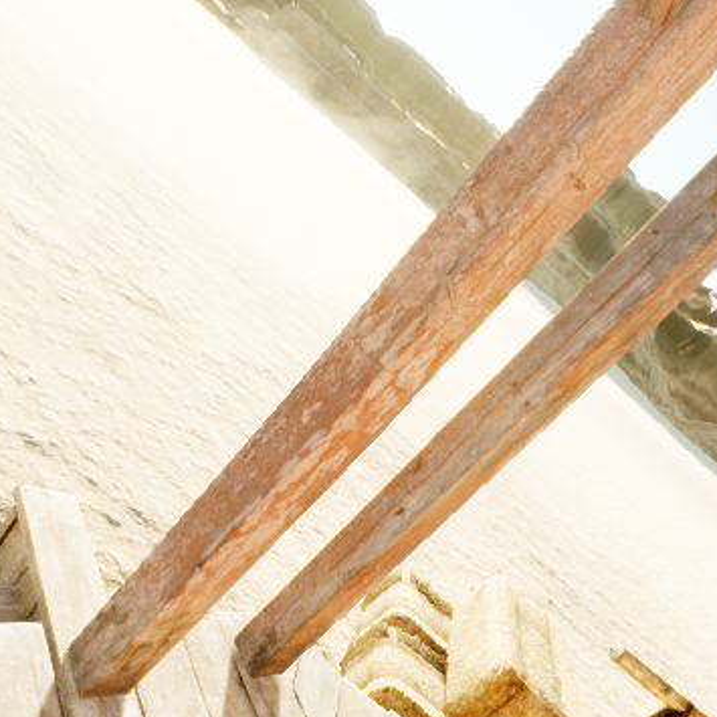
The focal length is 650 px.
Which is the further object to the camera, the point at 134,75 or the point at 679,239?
the point at 134,75

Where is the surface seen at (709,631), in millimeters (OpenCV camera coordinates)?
(5654, 4448, 10487)

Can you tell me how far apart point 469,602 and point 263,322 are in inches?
169

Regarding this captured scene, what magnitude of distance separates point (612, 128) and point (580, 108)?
0.07 meters

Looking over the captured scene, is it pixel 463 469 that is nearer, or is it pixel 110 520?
pixel 463 469

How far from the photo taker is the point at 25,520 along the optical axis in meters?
2.22

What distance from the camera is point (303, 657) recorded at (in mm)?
2654

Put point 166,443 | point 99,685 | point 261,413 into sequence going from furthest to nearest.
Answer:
point 261,413 > point 166,443 > point 99,685

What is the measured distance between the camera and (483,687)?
9.67 ft

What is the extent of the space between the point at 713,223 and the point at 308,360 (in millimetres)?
5605

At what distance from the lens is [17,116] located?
692 centimetres

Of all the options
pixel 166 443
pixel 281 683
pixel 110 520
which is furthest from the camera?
pixel 166 443

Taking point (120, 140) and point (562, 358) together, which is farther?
point (120, 140)

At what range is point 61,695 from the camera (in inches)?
71.6

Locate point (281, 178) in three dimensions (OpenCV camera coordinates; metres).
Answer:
(-2.05, -4.59, 17.20)

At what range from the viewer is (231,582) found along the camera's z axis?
1792 millimetres

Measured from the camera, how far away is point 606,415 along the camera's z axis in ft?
100

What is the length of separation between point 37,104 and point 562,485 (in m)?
9.78

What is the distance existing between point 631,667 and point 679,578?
986 centimetres

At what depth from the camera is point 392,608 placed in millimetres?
3574

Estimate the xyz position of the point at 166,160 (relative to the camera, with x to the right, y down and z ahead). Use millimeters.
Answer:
(-2961, -2981, 10010)

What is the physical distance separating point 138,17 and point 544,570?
24.8 m

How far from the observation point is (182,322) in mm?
5687
